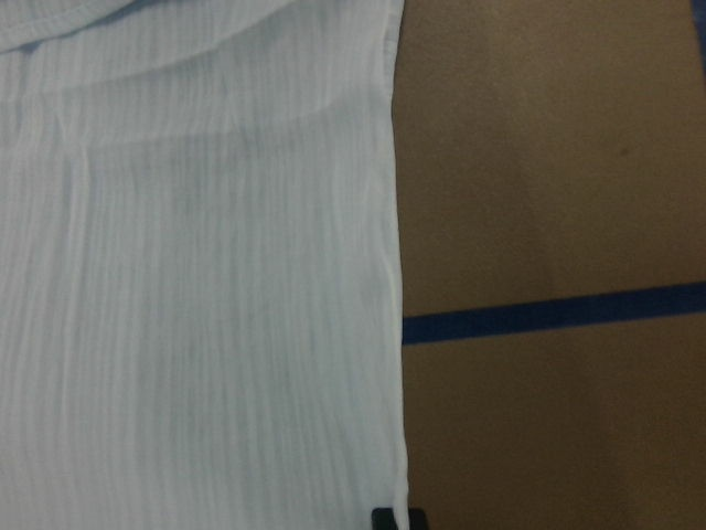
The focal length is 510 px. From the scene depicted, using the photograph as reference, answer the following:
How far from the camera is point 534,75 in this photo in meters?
0.180

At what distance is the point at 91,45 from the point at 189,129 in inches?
2.26

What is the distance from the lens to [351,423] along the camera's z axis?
6.93 inches

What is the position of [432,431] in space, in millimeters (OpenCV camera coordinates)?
(27, 58, 177)

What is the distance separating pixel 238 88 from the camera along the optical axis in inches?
7.53

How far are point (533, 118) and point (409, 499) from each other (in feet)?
0.457

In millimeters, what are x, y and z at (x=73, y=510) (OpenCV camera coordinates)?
(-107, 94, 193)

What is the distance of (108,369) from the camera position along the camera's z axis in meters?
0.193

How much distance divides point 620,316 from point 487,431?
5.9 centimetres

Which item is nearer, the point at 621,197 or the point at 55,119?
the point at 621,197

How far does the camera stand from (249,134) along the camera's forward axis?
188 millimetres

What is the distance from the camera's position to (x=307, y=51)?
18.6 cm

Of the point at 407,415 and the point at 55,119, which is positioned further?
the point at 55,119

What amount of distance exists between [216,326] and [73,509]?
0.091 m

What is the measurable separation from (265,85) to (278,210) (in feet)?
0.155

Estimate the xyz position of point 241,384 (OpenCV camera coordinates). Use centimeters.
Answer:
(-4.1, 4.4, 18.4)

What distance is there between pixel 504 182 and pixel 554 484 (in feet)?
0.339

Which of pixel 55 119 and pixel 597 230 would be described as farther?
pixel 55 119

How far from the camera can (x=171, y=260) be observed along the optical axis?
190 mm

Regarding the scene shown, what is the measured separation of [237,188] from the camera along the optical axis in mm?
187

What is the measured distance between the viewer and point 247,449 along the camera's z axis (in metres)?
0.183
